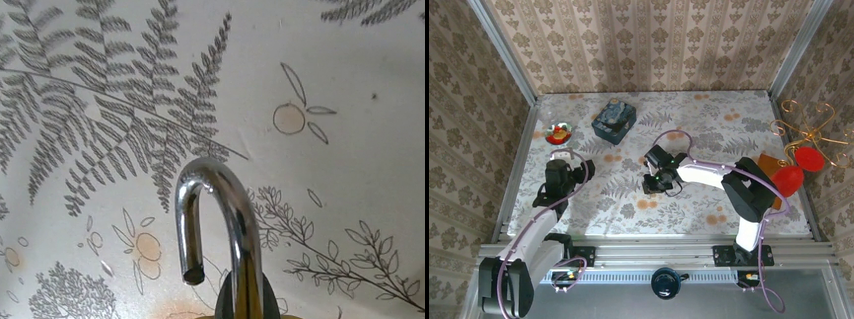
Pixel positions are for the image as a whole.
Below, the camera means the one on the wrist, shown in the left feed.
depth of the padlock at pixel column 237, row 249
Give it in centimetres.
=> 7.1 cm.
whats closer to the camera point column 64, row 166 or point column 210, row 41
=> Point column 210, row 41.
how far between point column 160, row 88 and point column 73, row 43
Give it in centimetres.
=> 3.6 cm.
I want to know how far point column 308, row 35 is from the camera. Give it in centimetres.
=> 9.2 cm.
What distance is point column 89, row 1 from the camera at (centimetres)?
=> 12.3 cm.
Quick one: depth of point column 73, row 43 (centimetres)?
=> 13.0 cm.
